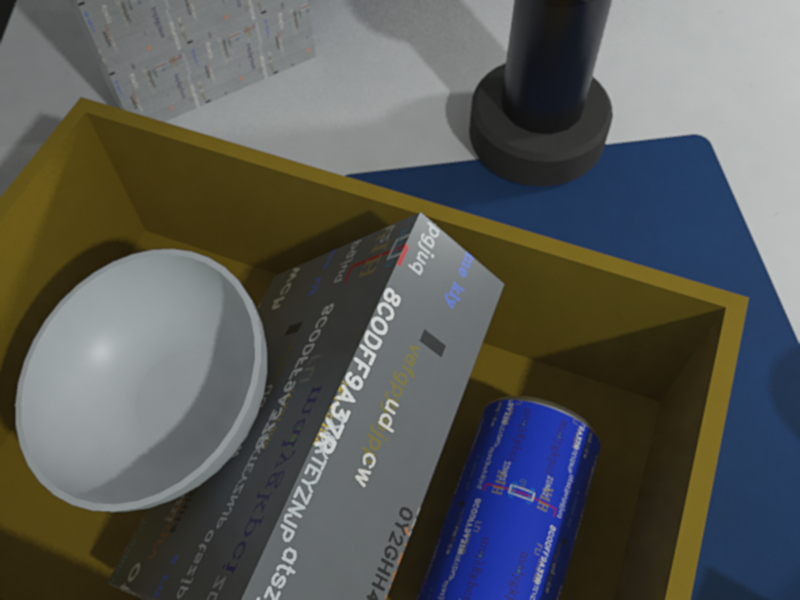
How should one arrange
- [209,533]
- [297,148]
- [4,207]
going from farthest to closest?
[297,148] > [4,207] > [209,533]

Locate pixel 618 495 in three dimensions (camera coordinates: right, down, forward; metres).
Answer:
(0.126, 0.112, 0.453)

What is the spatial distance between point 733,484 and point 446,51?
15.43 inches

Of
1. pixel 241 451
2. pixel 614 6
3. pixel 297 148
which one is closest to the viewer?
pixel 241 451

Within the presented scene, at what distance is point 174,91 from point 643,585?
1.513 feet

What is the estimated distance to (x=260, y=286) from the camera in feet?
1.73

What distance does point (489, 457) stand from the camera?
40.6cm

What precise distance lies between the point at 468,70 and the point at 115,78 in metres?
0.27

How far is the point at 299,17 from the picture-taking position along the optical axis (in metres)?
0.60

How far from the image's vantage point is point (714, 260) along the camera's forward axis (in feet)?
1.76

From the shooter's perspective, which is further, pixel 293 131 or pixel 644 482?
pixel 293 131

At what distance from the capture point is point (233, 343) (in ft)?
1.33

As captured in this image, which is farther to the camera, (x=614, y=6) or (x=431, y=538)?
(x=614, y=6)

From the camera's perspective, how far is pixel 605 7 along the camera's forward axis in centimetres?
46.8

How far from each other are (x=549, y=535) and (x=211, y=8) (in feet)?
1.36

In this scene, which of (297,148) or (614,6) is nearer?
(297,148)

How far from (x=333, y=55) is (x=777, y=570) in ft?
1.58

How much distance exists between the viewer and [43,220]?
44.5cm

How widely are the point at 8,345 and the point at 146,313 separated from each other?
0.10 metres

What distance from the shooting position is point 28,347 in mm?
468

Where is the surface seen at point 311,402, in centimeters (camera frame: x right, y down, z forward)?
(-3.8, 4.4, 33.9)

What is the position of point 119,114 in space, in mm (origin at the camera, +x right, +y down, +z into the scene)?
(-160, -106, 449)

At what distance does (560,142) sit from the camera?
21.47 inches
